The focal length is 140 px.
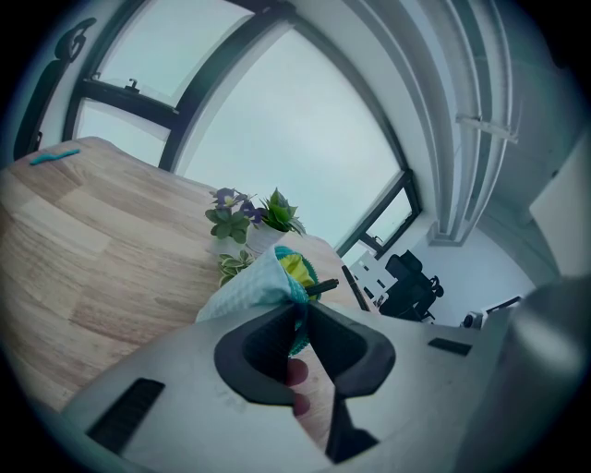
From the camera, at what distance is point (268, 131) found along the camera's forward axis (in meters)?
0.71

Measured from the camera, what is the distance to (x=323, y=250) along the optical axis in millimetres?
741

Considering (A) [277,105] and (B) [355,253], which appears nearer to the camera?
(A) [277,105]

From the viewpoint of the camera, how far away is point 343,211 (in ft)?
4.24

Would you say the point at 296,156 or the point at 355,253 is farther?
the point at 355,253

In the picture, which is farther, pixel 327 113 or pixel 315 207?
pixel 315 207

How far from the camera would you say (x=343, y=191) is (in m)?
1.16

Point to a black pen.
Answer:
(322, 288)

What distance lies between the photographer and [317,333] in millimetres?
90

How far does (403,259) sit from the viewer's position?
1.40m

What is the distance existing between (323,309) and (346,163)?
1.16m

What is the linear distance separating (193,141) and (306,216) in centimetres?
96.5

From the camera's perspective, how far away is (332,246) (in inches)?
61.30

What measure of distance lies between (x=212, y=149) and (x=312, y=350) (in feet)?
3.28

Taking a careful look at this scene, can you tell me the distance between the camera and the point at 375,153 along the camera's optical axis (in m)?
1.02

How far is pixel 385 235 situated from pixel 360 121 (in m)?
1.51

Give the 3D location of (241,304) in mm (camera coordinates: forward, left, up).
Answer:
(95, 43, -53)

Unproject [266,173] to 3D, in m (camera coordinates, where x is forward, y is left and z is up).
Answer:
(0.859, 0.209, 0.406)
